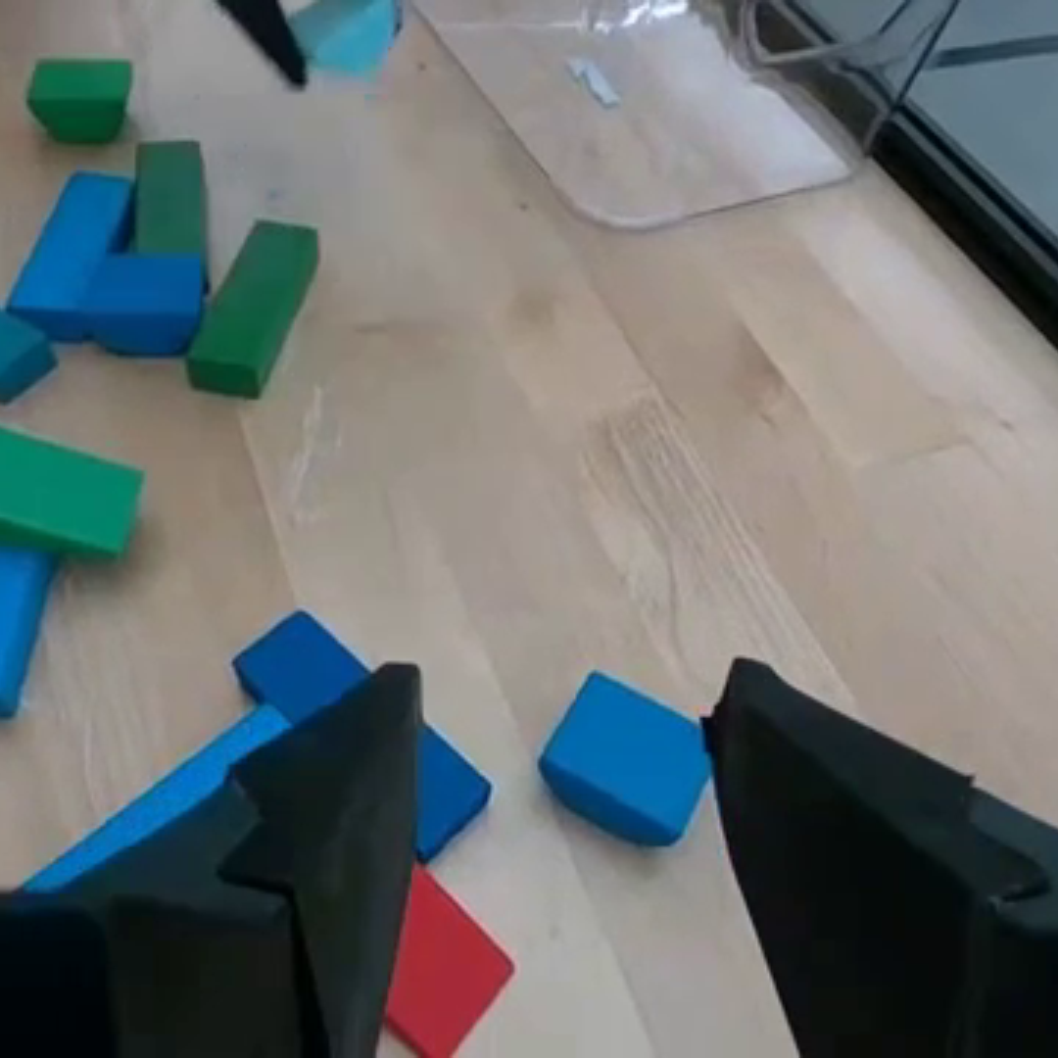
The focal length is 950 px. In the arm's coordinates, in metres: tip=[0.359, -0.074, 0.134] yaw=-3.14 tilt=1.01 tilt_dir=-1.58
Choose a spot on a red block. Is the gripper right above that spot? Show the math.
Red block: at (439, 965)
Going straight down, the gripper lands at: (521, 983)
Error right in the image ~ -0.019 m
Error up in the image ~ 0.002 m
Image right, in the arm's axes = (cos(yaw), sin(yaw)) = (cos(-3.14), sin(-3.14)) = (-1.000, -0.002)
Image up, in the arm's axes = (-sin(yaw), cos(yaw)) = (0.002, -1.000)
Move = error right * image right + error up * image up = -0.019 * (-1.000, -0.002) + 0.002 * (0.002, -1.000) = (0.019, -0.002) m
Target = tip + move = (0.359, -0.074) + (0.019, -0.002) = (0.378, -0.076) m
Length of the move = sqrt(0.019**2 + (-0.002)**2) = 0.019 m
Lined up (within 0.02 m)? 0.019 < 0.02, so yes
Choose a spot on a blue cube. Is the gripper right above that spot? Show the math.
Blue cube: at (627, 753)
Going straight down, the gripper lands at: (521, 983)
Error right in the image ~ 0.026 m
Error up in the image ~ 0.049 m
Image right, in the arm's axes = (cos(yaw), sin(yaw)) = (cos(-3.14), sin(-3.14)) = (-1.000, -0.002)
Image up, in the arm's axes = (-sin(yaw), cos(yaw)) = (0.002, -1.000)
Move = error right * image right + error up * image up = 0.026 * (-1.000, -0.002) + 0.049 * (0.002, -1.000) = (-0.026, -0.049) m
Target = tip + move = (0.359, -0.074) + (-0.026, -0.049) = (0.333, -0.123) m
Length of the move = sqrt((-0.026)**2 + (-0.049)**2) = 0.055 m
Lined up (within 0.02 m)? 0.055 >= 0.02, so no
